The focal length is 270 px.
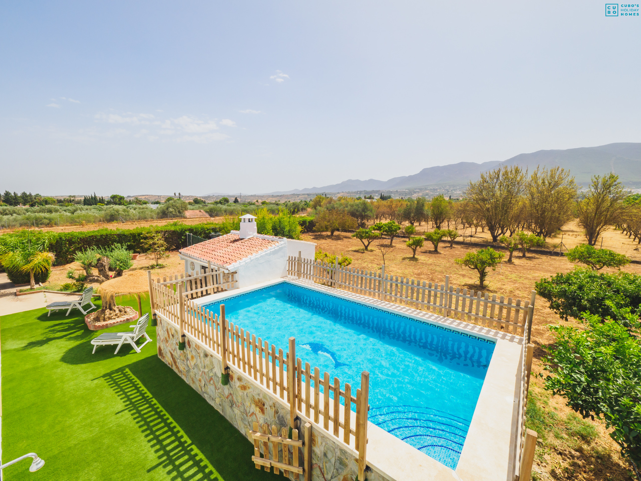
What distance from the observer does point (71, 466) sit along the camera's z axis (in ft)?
14.0

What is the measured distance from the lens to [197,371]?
5.93m

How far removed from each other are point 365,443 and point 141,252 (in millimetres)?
21555

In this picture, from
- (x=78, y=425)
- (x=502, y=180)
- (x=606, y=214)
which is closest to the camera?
(x=78, y=425)

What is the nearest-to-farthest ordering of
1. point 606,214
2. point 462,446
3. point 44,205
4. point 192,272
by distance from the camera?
point 462,446 → point 192,272 → point 606,214 → point 44,205

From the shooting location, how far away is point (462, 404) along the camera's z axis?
5.07 m

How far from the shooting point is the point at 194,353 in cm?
591

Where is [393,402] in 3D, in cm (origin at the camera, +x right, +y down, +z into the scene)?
(138, 307, 512)

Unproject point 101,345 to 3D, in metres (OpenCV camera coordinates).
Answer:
(-6.16, 2.94, 7.61)

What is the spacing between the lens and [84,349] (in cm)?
754

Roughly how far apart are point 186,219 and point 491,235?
4075 cm

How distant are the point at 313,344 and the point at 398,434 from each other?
3.21 m

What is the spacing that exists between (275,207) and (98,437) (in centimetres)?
4829

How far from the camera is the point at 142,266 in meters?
16.5

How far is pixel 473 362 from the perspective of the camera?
253 inches

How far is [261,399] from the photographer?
450 centimetres

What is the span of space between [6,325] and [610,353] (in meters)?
15.0

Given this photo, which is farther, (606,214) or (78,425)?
(606,214)

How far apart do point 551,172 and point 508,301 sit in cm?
2698

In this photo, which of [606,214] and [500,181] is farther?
[500,181]

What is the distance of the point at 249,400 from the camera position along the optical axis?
15.6 feet

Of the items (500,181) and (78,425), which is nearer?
(78,425)

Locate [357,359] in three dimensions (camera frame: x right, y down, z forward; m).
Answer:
(0.90, 2.90, 6.58)
